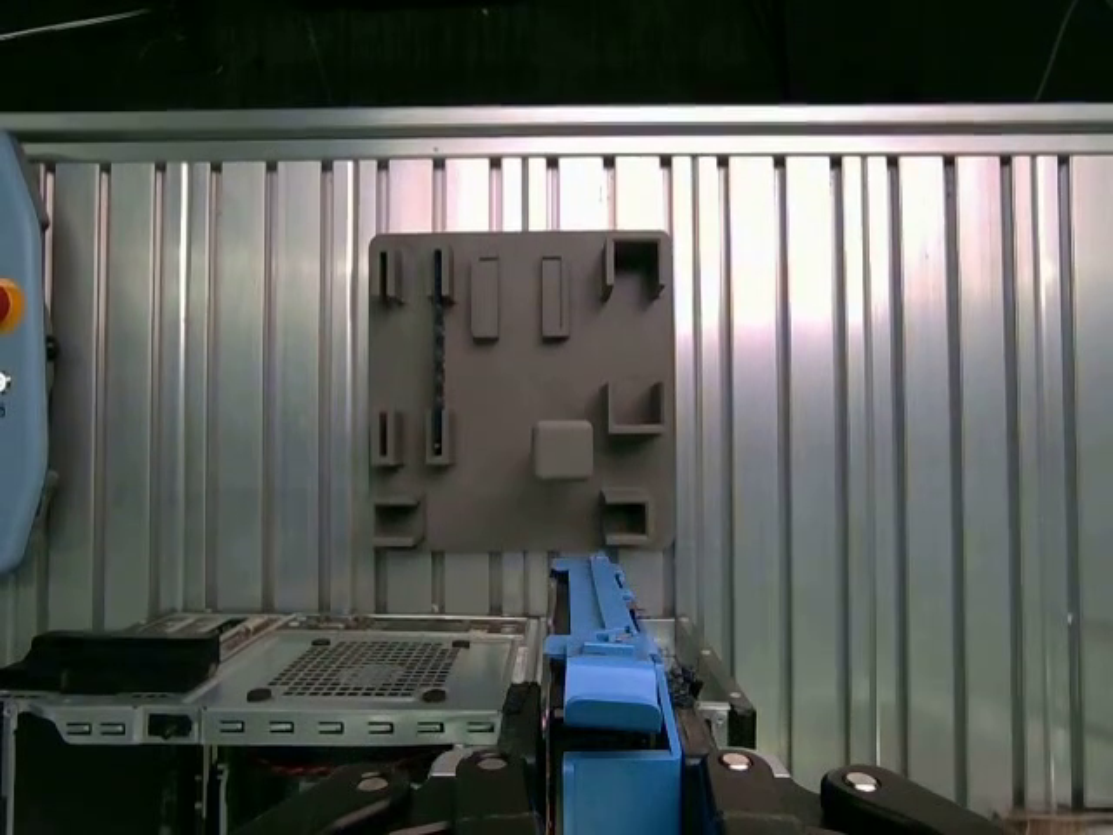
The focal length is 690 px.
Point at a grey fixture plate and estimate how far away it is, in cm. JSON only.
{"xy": [539, 447], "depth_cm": 33.0}
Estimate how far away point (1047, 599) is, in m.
0.470
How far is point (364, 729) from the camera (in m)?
0.301
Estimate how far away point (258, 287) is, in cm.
47.6
